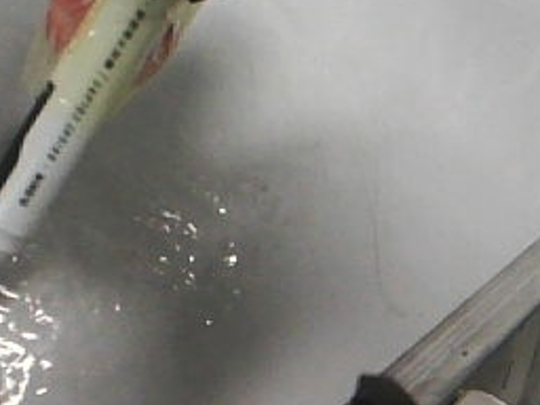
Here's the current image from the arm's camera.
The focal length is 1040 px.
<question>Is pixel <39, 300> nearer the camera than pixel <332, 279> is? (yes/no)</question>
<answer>yes</answer>
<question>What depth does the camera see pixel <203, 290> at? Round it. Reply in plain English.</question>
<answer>12 inches or so.</answer>
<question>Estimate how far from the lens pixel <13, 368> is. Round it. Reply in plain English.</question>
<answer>It's about 9 inches away.</answer>
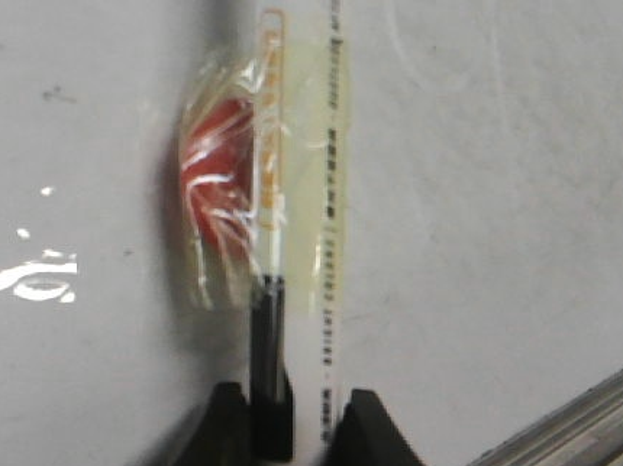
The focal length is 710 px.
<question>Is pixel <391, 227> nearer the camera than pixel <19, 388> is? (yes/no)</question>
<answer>no</answer>
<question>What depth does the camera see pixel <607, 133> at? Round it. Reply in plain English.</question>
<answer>9 inches or so.</answer>
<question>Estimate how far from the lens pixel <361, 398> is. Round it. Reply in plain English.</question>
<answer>It's about 4 inches away.</answer>
